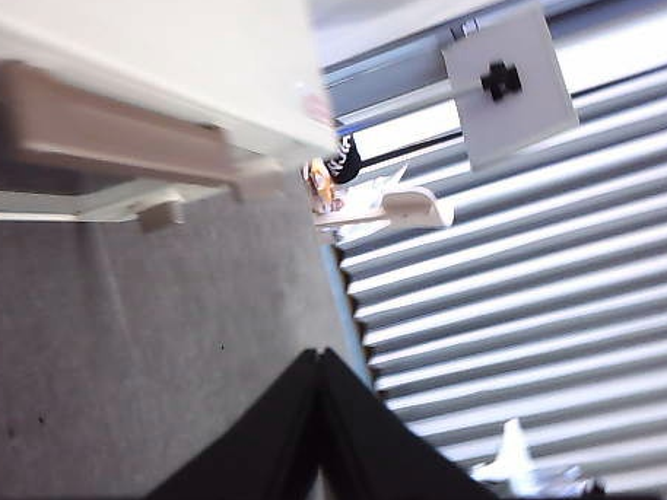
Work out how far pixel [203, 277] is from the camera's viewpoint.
Roughly 25.0 in.

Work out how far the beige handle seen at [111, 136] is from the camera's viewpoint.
Roughly 8.7 in.

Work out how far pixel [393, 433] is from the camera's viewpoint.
Roughly 3.7 in.

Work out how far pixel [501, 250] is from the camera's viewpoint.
Roughly 100.4 in.

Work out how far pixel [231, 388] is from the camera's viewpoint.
Roughly 25.1 in.

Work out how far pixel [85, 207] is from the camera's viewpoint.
Roughly 16.2 in.

